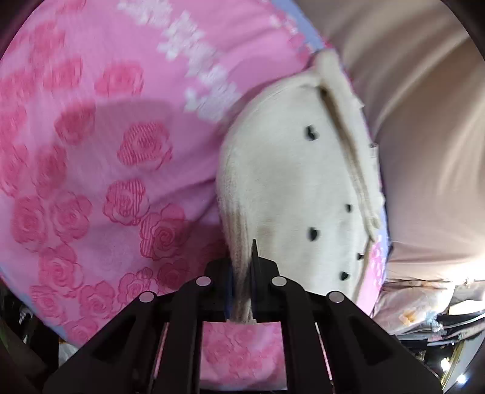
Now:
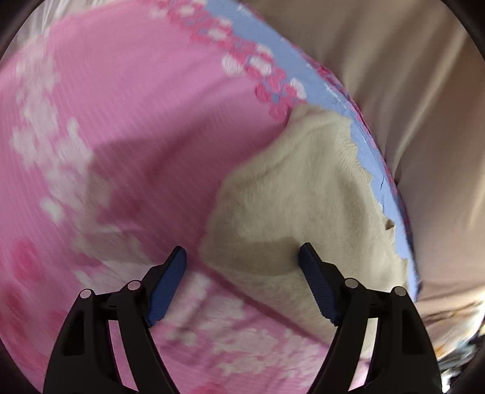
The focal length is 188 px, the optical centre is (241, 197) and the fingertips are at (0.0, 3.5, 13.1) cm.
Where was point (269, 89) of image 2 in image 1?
[295, 43]
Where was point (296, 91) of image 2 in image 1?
[310, 50]
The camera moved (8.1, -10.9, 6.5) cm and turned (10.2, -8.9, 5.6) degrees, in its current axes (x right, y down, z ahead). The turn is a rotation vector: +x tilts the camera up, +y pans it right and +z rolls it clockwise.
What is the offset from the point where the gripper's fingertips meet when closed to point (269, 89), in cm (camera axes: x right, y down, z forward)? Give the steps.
Same point in image 1: (295, 43)
Lens distortion: too large to triangulate
Estimated depth ≈ 21.9 cm
Right of the camera ≈ 3.7 cm
Down from the camera ≈ -14.5 cm
Offset = (right, down, depth) - fingertips = (3.7, -14.5, 21.9) - (0.0, 3.5, 13.1) = (3.7, -18.0, 8.8) cm
If I closed now, would that point be between the fingertips? no
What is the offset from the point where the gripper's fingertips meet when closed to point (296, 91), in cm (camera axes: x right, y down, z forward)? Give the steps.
Same point in image 1: (310, 50)
Lens distortion: too large to triangulate
Estimated depth ≈ 25.2 cm
Right of the camera ≈ 8.6 cm
Down from the camera ≈ -16.7 cm
Offset = (right, down, depth) - fingertips = (8.6, -16.7, 25.2) - (0.0, 3.5, 13.1) = (8.6, -20.2, 12.1) cm
If I closed now, would that point be between the fingertips? no
